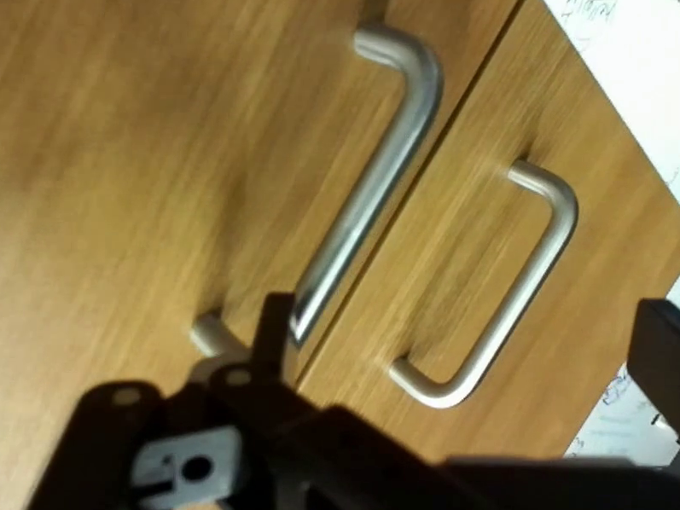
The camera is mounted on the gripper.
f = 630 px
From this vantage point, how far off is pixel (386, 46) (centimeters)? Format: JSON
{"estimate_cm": 16.8}
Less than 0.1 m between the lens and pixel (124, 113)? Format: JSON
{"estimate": false}
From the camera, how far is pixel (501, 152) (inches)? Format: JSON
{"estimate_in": 9.6}
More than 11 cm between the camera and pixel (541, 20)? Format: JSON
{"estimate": true}
